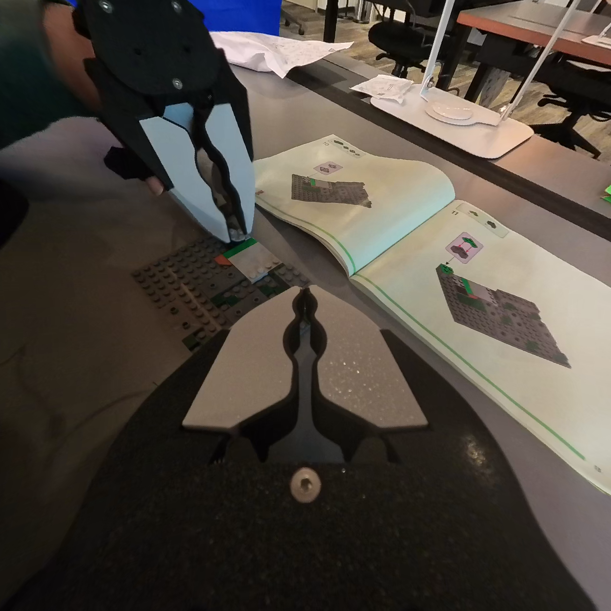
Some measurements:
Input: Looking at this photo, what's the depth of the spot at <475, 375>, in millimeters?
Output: 175 millimeters.
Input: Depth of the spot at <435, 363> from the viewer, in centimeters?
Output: The camera is 18.1 centimeters from the spot at <435, 363>.
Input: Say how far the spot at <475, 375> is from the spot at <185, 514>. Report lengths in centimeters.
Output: The distance is about 18.9 centimeters.
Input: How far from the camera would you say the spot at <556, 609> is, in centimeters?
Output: Its depth is about 3.7 centimeters.
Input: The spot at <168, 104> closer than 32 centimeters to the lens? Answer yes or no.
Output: Yes.
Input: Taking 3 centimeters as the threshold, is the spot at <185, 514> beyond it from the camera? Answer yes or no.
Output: Yes.
